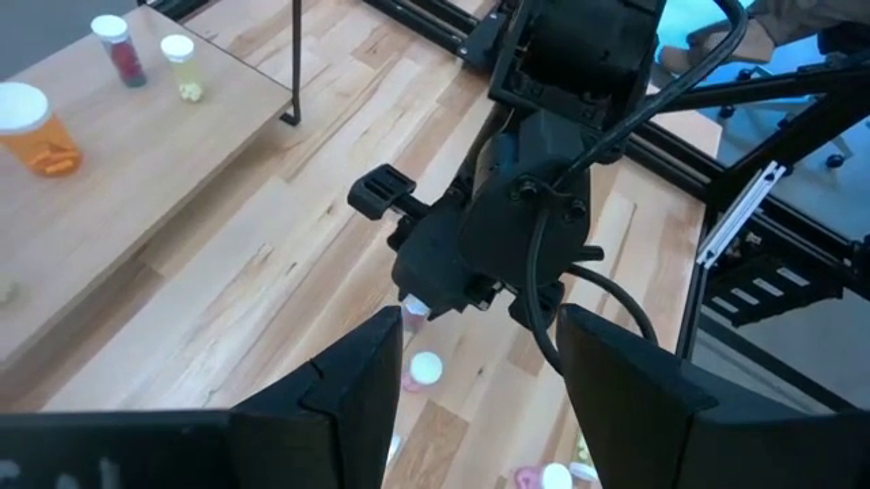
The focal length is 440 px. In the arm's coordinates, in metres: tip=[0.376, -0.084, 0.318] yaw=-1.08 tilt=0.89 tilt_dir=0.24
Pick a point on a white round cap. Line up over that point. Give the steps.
White round cap: at (25, 113)
Going straight down, the gripper lands at: (344, 442)
Offset right in the picture: about -0.267 m
Offset up in the picture: about 0.207 m
Picture right, in the arm's axes = (cos(yaw), sin(yaw)) = (cos(-1.08), sin(-1.08)) = (0.471, -0.882)
Picture up, in the arm's axes = (-sin(yaw), cos(yaw)) = (0.882, 0.471)
Move = offset right * picture right + offset up * picture up = -0.267 * (0.471, -0.882) + 0.207 * (0.882, 0.471) = (0.057, 0.333) m
New position = tip + move = (0.376, -0.084) + (0.057, 0.333) = (0.433, 0.249) m
Distance to move = sqrt(0.057^2 + 0.333^2) = 0.338 m
Already lined up (within 0.02 m)? 0.338 >= 0.02, so no
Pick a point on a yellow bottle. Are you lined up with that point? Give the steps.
Yellow bottle: at (177, 45)
Going straight down, the gripper lands at: (344, 442)
Offset right in the picture: about -0.194 m
Offset up in the picture: about 0.314 m
Picture right, in the arm's axes = (cos(yaw), sin(yaw)) = (cos(-1.08), sin(-1.08)) = (0.471, -0.882)
Picture up, in the arm's axes = (-sin(yaw), cos(yaw)) = (0.882, 0.471)
Move = offset right * picture right + offset up * picture up = -0.194 * (0.471, -0.882) + 0.314 * (0.882, 0.471) = (0.186, 0.319) m
New position = tip + move = (0.376, -0.084) + (0.186, 0.319) = (0.562, 0.235) m
Distance to move = sqrt(0.186^2 + 0.319^2) = 0.369 m
Lined up (within 0.02 m)? 0.369 >= 0.02, so no
